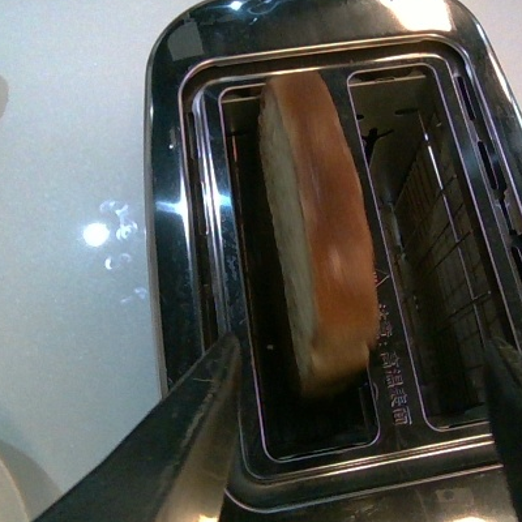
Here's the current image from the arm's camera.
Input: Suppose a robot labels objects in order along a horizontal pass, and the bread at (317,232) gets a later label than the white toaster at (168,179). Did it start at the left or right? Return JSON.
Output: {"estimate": "left"}
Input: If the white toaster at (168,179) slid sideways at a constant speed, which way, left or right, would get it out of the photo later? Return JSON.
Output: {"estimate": "right"}
